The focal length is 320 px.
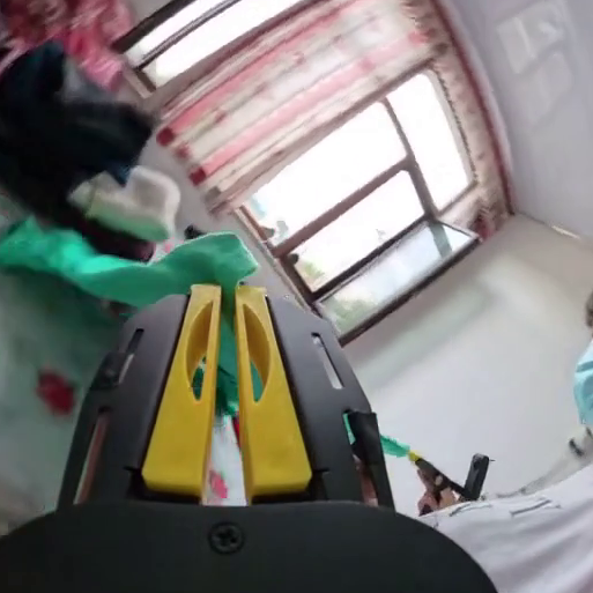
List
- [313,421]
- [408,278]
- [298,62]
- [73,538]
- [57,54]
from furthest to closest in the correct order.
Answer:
[408,278] > [298,62] > [57,54] > [313,421] > [73,538]

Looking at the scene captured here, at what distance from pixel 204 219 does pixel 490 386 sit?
89.31 inches

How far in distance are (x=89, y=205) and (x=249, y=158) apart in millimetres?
1509

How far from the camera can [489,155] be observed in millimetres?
2486

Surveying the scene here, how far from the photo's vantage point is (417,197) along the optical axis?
9.192 feet

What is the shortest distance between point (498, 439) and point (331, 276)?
185.0 centimetres

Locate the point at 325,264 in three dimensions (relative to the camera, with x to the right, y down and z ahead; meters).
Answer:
(0.255, -0.280, 2.845)

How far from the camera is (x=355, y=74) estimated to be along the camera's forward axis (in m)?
2.003

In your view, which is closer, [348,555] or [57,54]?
[348,555]

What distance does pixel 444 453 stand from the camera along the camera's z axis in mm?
1895

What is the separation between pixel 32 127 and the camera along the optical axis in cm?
50.1

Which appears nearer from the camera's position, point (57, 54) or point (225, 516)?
point (225, 516)

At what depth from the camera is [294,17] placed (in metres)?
1.691

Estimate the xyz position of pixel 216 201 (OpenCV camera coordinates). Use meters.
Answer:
(-0.521, -0.636, 2.071)

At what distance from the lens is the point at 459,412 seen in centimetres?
201.7

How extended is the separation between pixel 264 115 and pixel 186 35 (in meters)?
0.758

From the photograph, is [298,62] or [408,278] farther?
[408,278]

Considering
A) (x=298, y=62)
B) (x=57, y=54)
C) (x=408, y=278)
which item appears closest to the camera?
(x=57, y=54)

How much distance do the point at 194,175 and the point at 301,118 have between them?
82.1 centimetres

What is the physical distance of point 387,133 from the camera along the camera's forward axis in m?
2.451

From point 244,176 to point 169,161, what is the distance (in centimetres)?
51.1

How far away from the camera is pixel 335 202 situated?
2614 mm

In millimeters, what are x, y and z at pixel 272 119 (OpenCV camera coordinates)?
(-126, -1167, 1969)
